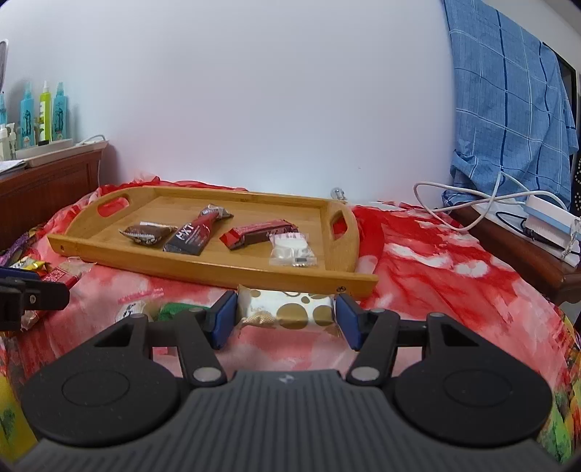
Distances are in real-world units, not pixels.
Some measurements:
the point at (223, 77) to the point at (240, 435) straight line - 68.2 cm
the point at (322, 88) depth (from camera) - 57.1 cm
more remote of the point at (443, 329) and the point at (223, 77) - the point at (223, 77)
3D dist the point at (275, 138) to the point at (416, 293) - 50.0 cm
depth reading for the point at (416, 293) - 24.1 cm
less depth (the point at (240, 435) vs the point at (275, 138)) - the point at (240, 435)
